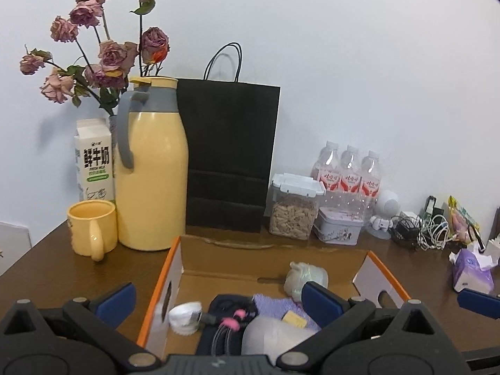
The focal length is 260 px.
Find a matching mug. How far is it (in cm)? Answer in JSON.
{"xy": [92, 226], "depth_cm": 38.9}
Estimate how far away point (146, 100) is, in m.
0.387
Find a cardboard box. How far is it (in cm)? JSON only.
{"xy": [270, 256], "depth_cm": 39.8}
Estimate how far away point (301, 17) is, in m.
0.487
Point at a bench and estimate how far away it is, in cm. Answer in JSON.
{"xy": [43, 265], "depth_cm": 37.8}
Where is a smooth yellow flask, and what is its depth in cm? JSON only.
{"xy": [151, 168], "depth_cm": 41.2}
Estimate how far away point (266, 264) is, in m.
0.403
